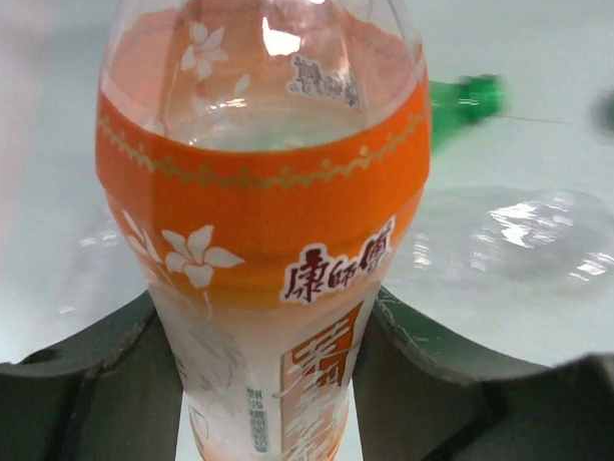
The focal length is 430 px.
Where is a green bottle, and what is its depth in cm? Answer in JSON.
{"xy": [466, 100], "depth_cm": 26.5}
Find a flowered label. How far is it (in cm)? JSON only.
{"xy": [322, 275], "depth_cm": 7.0}
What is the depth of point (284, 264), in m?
0.066
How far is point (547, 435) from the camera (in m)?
0.041
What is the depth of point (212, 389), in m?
0.102
